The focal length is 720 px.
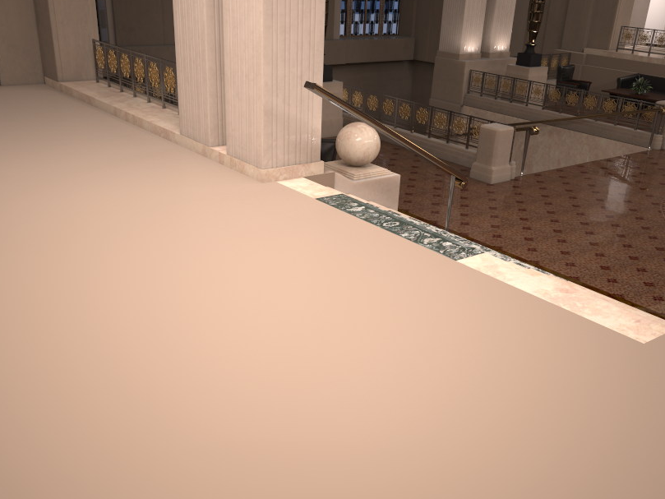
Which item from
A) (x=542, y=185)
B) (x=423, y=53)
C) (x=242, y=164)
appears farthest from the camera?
(x=423, y=53)

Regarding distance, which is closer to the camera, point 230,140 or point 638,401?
point 638,401

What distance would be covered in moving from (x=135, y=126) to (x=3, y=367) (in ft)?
19.7

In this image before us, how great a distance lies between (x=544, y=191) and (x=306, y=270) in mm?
6752

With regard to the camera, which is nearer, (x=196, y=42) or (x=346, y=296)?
(x=346, y=296)

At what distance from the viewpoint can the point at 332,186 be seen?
7.74 meters

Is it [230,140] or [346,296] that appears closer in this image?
[346,296]

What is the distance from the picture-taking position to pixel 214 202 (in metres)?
6.56

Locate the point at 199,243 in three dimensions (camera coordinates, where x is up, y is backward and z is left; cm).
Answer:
(4, -558, 102)

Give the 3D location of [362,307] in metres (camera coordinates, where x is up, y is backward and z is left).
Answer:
(-0.37, -4.63, -0.19)

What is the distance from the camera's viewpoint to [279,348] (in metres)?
4.08

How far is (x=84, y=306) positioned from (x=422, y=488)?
8.32 ft

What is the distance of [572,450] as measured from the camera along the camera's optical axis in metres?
3.28

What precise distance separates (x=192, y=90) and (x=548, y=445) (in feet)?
19.4

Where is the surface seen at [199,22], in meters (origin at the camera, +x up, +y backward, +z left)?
(2.26, -7.61, 1.34)

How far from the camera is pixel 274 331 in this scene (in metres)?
4.27

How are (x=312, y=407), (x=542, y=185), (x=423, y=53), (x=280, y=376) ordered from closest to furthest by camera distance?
(x=312, y=407)
(x=280, y=376)
(x=542, y=185)
(x=423, y=53)

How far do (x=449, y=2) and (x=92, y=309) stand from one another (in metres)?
14.9

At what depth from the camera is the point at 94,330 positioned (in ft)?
13.8

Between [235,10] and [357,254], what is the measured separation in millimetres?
2909

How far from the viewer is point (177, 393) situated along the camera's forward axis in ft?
11.8

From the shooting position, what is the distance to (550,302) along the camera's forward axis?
15.8 feet

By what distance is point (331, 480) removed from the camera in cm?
301
